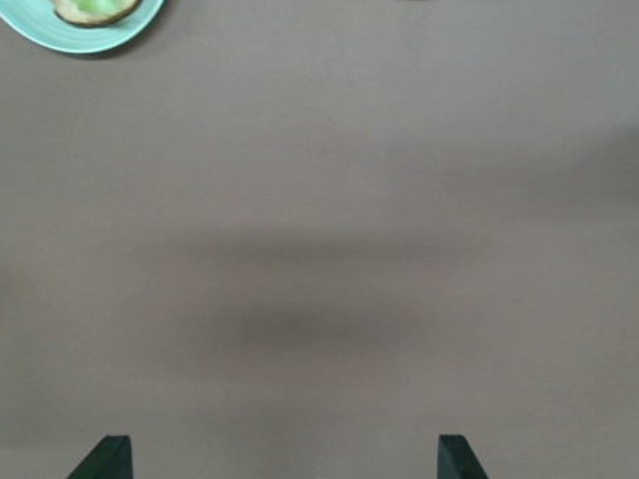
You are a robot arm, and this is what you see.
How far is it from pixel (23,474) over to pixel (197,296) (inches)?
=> 13.5
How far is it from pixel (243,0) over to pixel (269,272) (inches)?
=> 11.2
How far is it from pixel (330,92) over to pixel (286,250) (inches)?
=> 6.9
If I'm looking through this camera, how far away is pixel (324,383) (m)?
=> 0.618
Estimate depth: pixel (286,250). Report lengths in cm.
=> 58.1
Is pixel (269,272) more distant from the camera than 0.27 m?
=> yes
